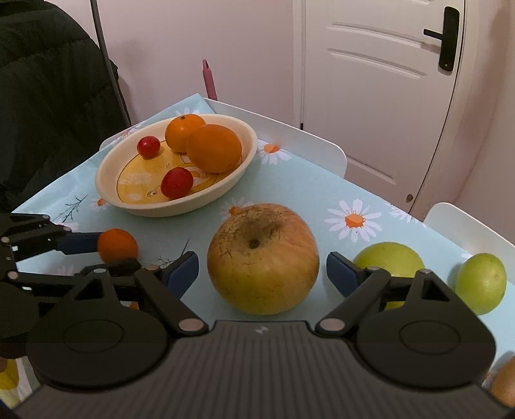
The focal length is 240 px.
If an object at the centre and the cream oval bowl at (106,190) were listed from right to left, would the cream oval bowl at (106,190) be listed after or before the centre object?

After

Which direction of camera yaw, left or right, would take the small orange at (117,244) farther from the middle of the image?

Right

